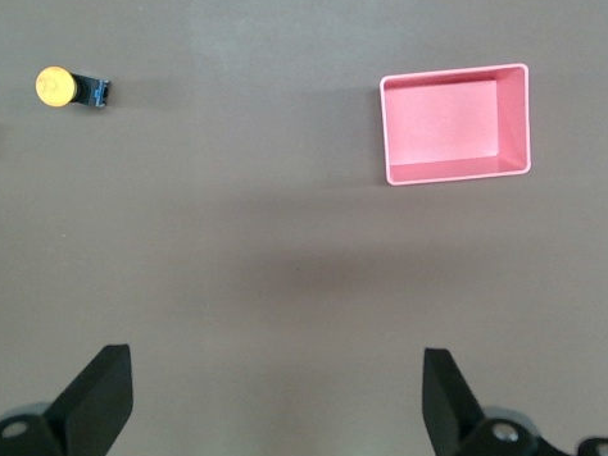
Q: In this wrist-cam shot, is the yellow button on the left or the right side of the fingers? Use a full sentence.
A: Relative to the end effector, the yellow button falls on the left.
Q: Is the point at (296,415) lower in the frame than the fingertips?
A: Yes.
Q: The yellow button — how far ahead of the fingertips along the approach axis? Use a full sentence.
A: In the pointing direction, the distance still to close between the jaws and the yellow button is 33.8 cm.
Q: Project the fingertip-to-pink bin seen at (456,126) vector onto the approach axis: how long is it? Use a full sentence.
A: Along the gripper's pointing direction, the pink bin lies ahead of the fingertips by 39.9 cm.
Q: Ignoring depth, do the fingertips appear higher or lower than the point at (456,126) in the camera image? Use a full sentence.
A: In the camera image, the fingertips appear lower than the point at (456,126).
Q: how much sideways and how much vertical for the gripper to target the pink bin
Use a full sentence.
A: Aiming the tool tip at the pink bin without moving forward requires 17.2 cm to the right and 7.4 cm up.
